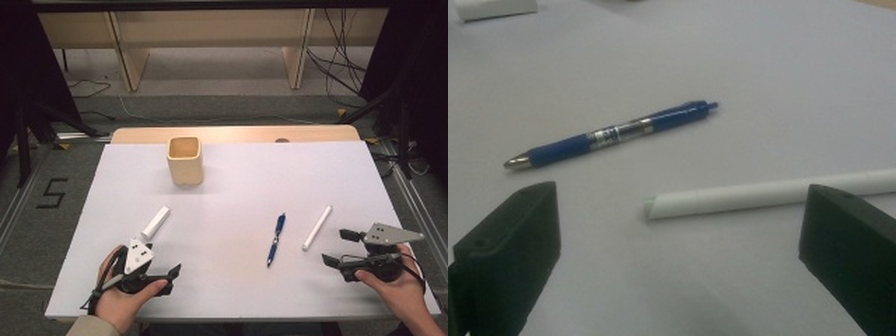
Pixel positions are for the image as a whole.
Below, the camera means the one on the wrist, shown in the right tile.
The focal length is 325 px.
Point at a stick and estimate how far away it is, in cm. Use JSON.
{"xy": [782, 193], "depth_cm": 17.5}
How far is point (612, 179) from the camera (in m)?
0.199
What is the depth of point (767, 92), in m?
0.249
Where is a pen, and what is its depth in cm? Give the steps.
Pixel: (611, 136)
Edges: (506, 167), (718, 104)
Size in the image = √((718 - 506)² + (167 - 104)²) = 221 px
Real size ≈ 15.0 cm
Depth = focal length · real size / size in the image = 325 · 15.0 / 221 = 22.1 cm
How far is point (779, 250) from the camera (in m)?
0.159
